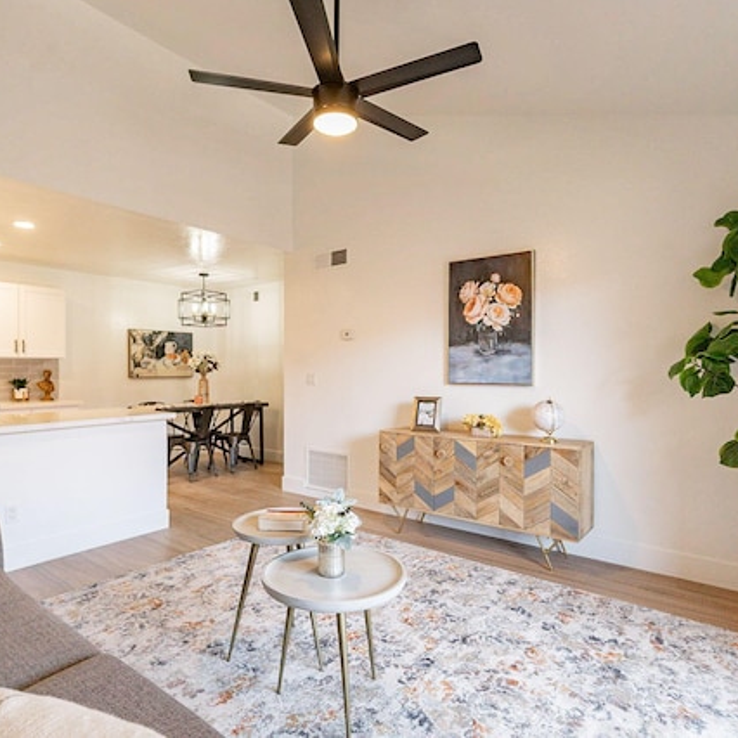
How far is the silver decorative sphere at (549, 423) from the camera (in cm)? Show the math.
Edges: (551, 398), (551, 443)
Actual size: about 30.1 cm
Apparent size = 443 - 398 = 45 px
Focal length: about 500 px
Depth = focal length * actual size / apparent size = 500 * 30.1 / 45 = 334.4 cm
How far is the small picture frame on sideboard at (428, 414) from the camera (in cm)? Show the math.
Edges: (427, 396), (427, 431)
Actual size: about 28.1 cm
Apparent size = 431 - 396 = 35 px
Depth = focal length * actual size / apparent size = 500 * 28.1 / 35 = 401.4 cm
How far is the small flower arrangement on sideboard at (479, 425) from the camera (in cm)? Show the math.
Edges: (462, 423), (502, 426)
Actual size: about 29.2 cm
Apparent size = sqrt((502 - 462)^2 + (426 - 423)^2) = 40 px
Depth = focal length * actual size / apparent size = 500 * 29.2 / 40 = 365.0 cm
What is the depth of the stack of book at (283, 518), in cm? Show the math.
Edges: (257, 520), (309, 520)
Actual size: about 22.9 cm
Apparent size = 309 - 257 = 52 px
Depth = focal length * actual size / apparent size = 500 * 22.9 / 52 = 220.2 cm
